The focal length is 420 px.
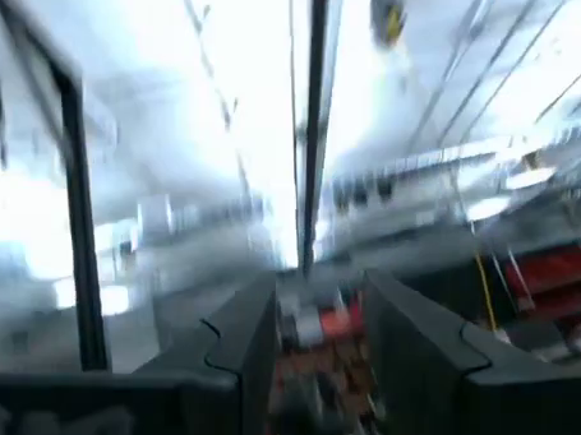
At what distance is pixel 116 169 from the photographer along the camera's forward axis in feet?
11.75

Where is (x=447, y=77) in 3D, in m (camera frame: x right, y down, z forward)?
(1.245, -1.117, 3.326)

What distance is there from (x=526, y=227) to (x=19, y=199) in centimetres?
586.9

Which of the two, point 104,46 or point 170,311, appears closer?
point 104,46

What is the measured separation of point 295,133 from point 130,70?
1.16 meters

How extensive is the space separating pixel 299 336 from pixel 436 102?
2425 millimetres

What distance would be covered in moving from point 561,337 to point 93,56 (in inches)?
134.24

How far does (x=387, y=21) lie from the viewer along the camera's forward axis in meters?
2.55

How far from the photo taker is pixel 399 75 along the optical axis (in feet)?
10.41

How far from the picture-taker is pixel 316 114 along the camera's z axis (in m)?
2.13

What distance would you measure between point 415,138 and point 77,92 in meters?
3.62

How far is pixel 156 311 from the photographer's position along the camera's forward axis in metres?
5.70

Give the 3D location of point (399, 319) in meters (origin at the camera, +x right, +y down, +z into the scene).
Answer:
(0.021, 0.020, 0.081)

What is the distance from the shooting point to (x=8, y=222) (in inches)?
147.39

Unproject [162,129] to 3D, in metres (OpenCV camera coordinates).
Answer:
(-1.005, -0.691, 3.215)

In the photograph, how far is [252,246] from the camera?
5419mm

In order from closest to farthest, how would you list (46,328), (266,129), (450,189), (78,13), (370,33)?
(78,13), (370,33), (266,129), (46,328), (450,189)

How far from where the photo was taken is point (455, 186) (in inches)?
200.03

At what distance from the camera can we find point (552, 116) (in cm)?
424.2

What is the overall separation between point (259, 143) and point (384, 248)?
2.57 meters

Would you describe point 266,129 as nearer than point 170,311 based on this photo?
Yes

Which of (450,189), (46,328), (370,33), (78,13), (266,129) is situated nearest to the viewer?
(78,13)

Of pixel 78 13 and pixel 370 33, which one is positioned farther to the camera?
pixel 370 33
